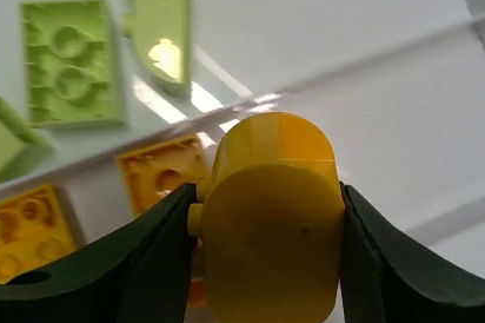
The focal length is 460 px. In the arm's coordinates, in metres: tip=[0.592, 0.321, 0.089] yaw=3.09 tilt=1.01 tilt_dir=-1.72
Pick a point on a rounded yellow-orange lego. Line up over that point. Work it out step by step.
Rounded yellow-orange lego: pixel (270, 262)
Spot straight below the gripper: (268, 196)
Error right in the picture ≈ -0.002 m
Error up in the picture ≈ -0.018 m
Picture right, in the arm's axes = (cos(yaw), sin(yaw)) = (cos(3.09), sin(3.09)) = (-0.999, 0.052)
Picture up, in the arm's axes = (-sin(yaw), cos(yaw)) = (-0.052, -0.999)
Move = error right × picture right + error up × picture up = -0.002 × (-0.999, 0.052) + (-0.018) × (-0.052, -0.999) = (0.003, 0.018) m
Target = tip + move = (0.592, 0.321) + (0.003, 0.018) = (0.595, 0.339) m
Distance to move = √(0.003² + 0.018²) = 0.018 m
Lined up to begin with (within 0.02 m)? 0.018 < 0.02, so yes
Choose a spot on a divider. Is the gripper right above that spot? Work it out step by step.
Divider: pixel (381, 50)
Spot straight below the gripper: (268, 196)
Error right in the picture ≈ 0.059 m
Error up in the picture ≈ 0.068 m
Picture right, in the arm's axes = (cos(yaw), sin(yaw)) = (cos(3.09), sin(3.09)) = (-0.999, 0.052)
Picture up, in the arm's axes = (-sin(yaw), cos(yaw)) = (-0.052, -0.999)
Move = error right × picture right + error up × picture up = 0.059 × (-0.999, 0.052) + 0.068 × (-0.052, -0.999) = (-0.062, -0.065) m
Target = tip + move = (0.592, 0.321) + (-0.062, -0.065) = (0.530, 0.256) m
Distance to move = √((-0.062)² + (-0.065)²) = 0.090 m
Lined up (within 0.02 m)? 0.090 ≥ 0.02, so no
